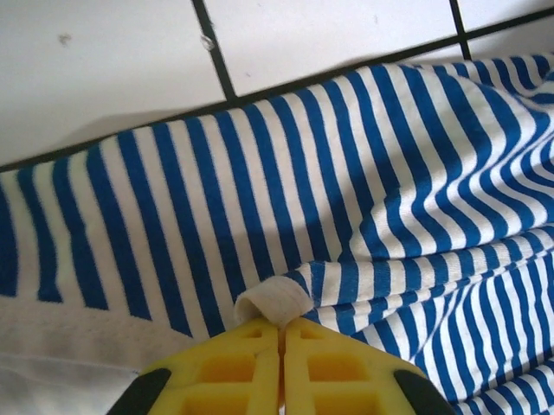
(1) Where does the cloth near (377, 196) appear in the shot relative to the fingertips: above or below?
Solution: above
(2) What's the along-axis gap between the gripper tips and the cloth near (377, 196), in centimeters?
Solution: ~4.4 cm
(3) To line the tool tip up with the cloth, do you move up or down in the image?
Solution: up
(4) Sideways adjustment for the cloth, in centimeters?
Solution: right by 3.5 cm
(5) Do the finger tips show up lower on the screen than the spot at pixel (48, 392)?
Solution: no
